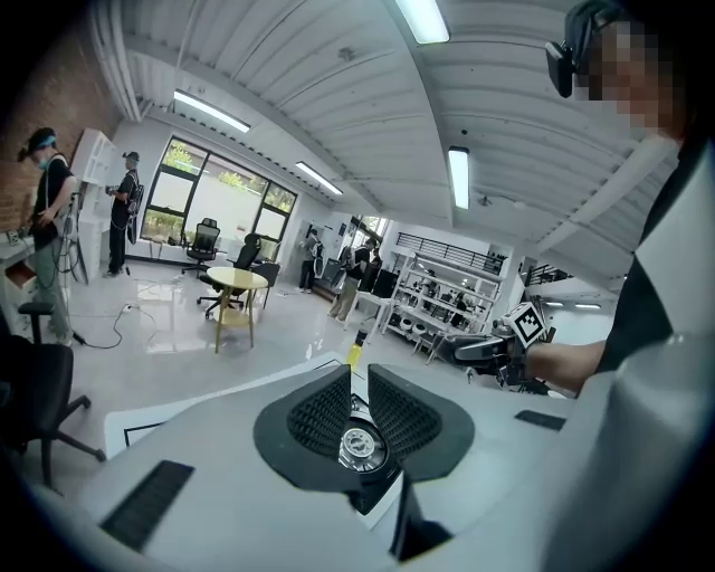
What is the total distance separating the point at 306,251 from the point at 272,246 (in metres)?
1.192

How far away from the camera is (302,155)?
2.993m

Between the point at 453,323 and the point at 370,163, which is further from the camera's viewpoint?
the point at 453,323

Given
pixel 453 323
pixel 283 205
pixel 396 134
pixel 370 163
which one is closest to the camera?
pixel 396 134

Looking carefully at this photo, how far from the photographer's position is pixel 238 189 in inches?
135.16

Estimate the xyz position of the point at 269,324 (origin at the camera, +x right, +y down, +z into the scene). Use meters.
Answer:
(-1.358, 0.615, 2.324)

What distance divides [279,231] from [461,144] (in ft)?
16.573

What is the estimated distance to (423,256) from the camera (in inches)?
154.10

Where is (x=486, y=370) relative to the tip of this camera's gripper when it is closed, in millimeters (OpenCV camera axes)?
(261, 132, 178)

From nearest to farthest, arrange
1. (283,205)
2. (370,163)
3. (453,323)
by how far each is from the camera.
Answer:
(370,163)
(453,323)
(283,205)

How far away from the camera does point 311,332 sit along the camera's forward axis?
2.631 metres

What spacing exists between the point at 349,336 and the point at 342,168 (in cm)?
336.1

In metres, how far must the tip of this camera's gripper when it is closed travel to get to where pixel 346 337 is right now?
2.943

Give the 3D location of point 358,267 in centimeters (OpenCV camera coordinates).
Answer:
(-4.1, -28.6, 297.7)

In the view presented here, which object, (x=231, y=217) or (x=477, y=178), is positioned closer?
(x=477, y=178)

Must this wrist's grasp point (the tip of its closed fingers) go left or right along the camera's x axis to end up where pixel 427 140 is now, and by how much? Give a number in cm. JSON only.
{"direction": "right", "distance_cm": 84.8}

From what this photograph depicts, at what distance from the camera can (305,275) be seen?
472.5 cm

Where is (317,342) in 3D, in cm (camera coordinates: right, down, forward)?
(-63.8, 88.4, 241.9)

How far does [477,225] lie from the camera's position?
3.484m

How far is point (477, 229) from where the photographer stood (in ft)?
11.466

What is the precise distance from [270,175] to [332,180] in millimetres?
1856

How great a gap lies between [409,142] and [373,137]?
1.728 ft

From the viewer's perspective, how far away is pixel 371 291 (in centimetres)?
317.4

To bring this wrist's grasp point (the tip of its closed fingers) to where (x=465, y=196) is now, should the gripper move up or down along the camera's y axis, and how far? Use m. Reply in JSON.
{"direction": "up", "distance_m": 1.305}

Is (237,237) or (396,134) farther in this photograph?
(237,237)

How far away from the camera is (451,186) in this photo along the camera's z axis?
223.6 cm

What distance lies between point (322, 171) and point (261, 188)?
1.830 meters
